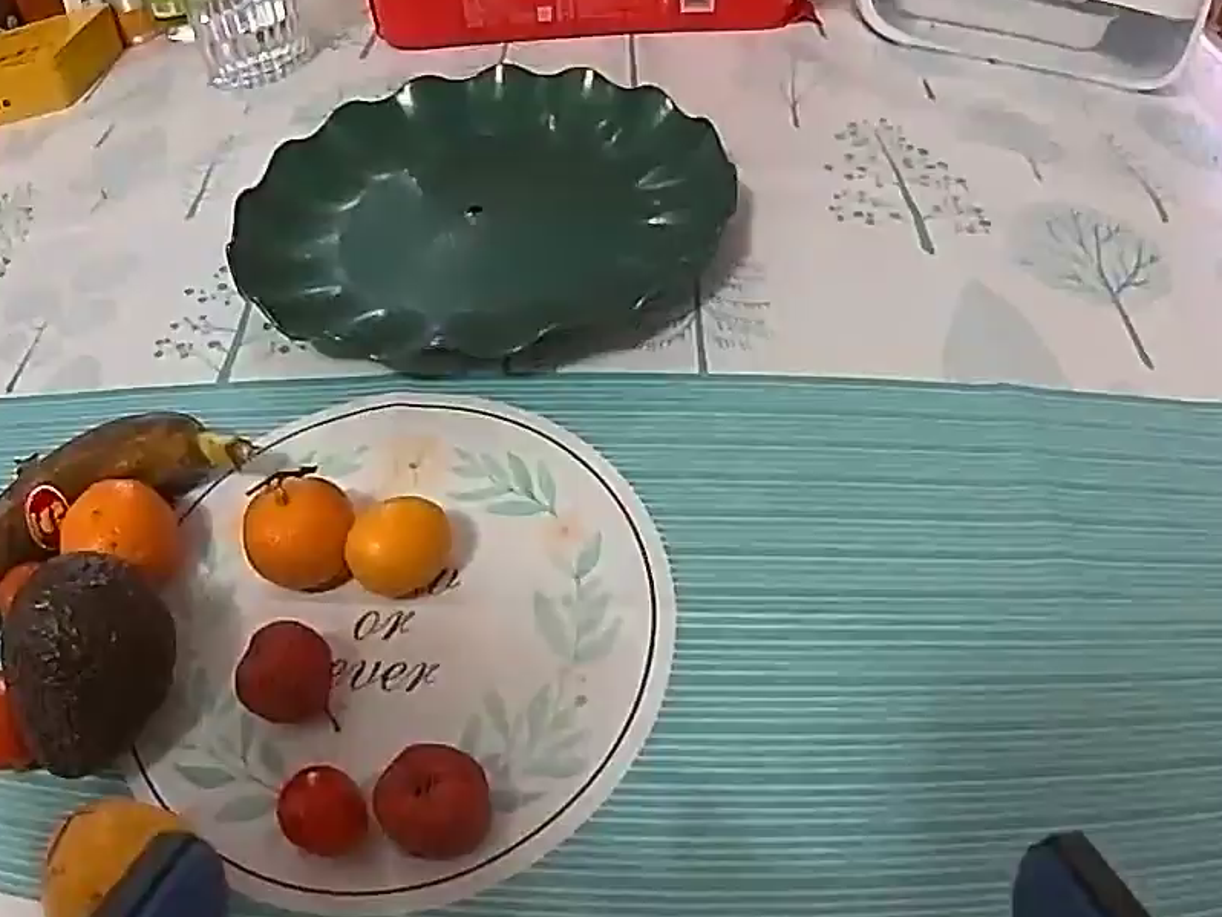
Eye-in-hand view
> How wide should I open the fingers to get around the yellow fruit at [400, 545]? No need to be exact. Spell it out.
four centimetres
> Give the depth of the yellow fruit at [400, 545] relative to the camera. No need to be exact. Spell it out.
thirty centimetres
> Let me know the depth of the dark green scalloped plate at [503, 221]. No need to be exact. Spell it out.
forty-three centimetres
